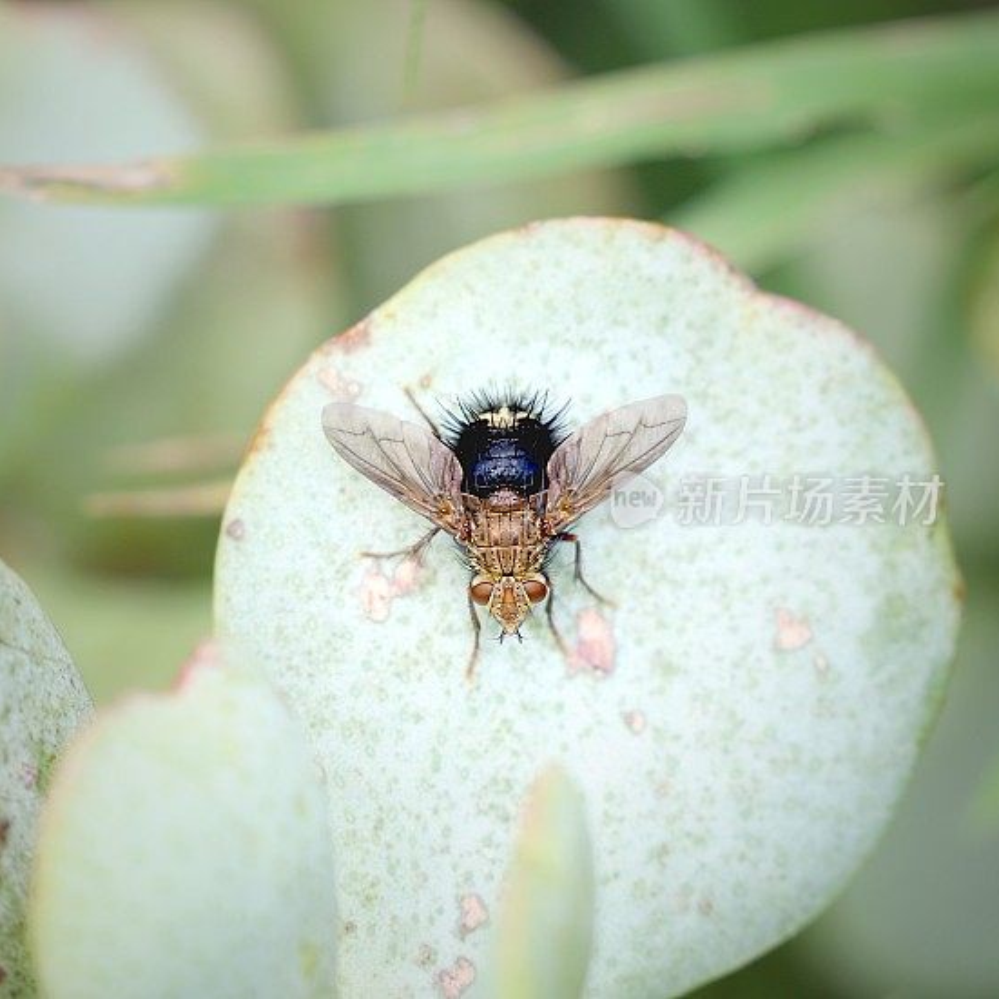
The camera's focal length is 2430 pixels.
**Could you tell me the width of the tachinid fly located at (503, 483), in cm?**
1.5 cm

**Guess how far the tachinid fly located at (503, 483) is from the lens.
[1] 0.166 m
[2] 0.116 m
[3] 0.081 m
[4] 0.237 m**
2

